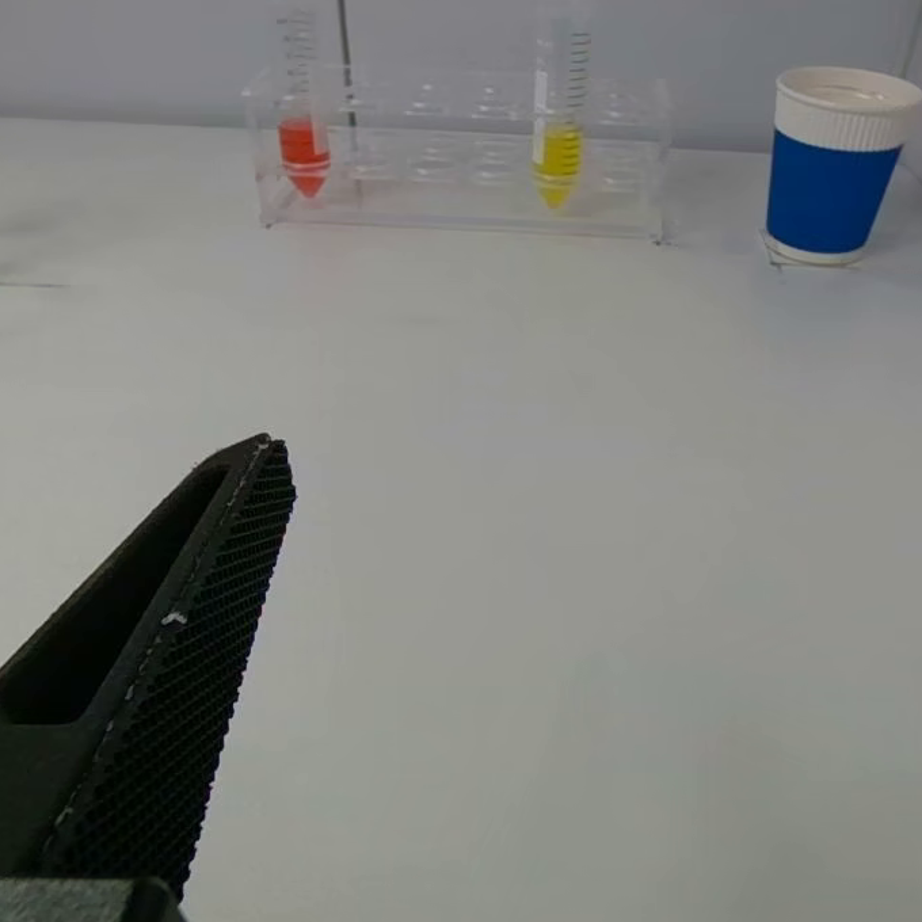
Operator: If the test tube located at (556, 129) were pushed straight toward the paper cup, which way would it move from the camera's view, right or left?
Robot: right
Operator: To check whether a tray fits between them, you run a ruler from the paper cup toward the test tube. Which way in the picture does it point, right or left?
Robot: left
